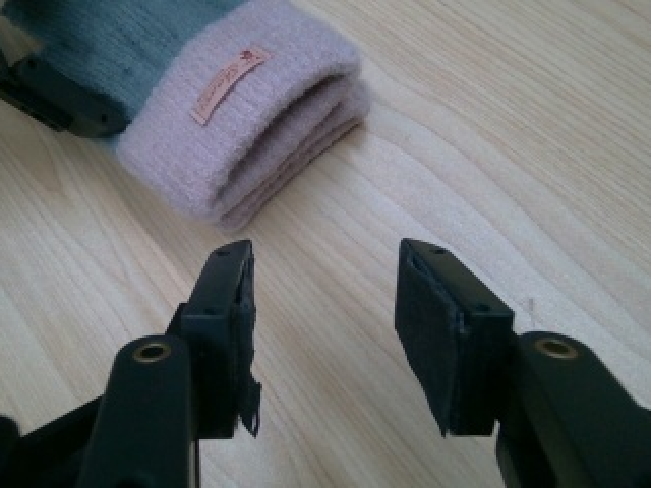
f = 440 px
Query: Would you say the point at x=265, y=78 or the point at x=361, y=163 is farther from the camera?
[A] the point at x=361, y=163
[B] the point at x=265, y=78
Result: [A]
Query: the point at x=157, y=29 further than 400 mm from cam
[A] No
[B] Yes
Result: [A]
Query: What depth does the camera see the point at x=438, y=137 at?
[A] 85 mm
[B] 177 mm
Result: [B]
